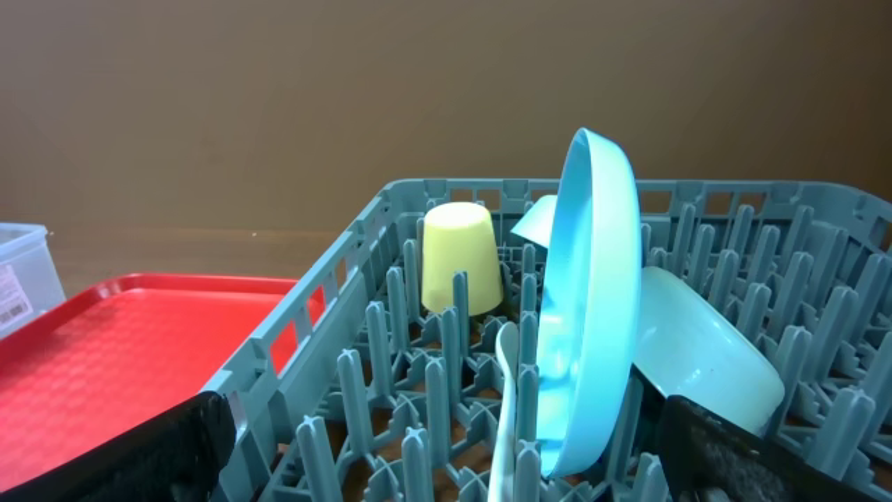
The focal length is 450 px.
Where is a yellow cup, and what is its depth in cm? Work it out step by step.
Pixel: (460, 250)
Opposite edges: (423, 258), (498, 258)
Span in the image = 498 - 423 = 75 px
Actual span ≈ 6.5 cm
Distance = focal length · actual span / span in the image = 450 · 6.5 / 75 = 39.0 cm
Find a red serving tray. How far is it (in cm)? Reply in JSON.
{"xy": [121, 353], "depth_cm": 42.1}
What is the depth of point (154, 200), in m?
0.701
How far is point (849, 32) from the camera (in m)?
0.494
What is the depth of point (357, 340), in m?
0.390
